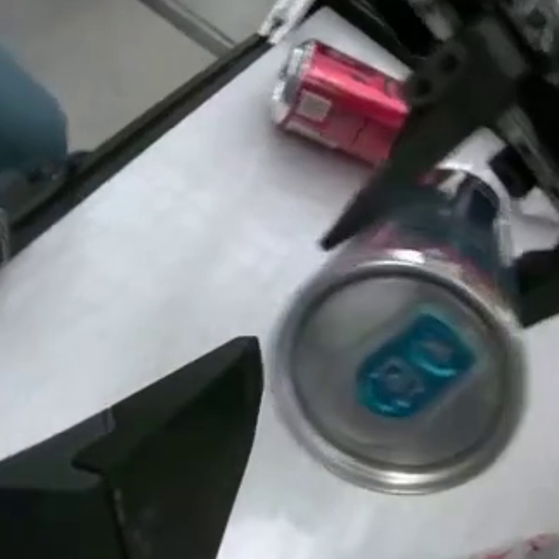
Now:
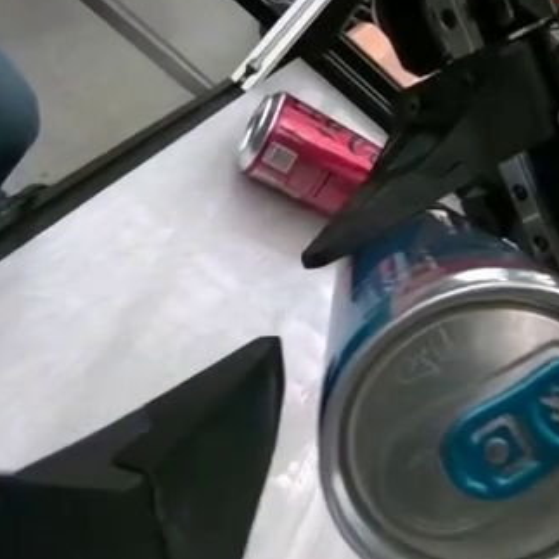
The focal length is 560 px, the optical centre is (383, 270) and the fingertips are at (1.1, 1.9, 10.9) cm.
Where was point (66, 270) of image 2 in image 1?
[112, 235]
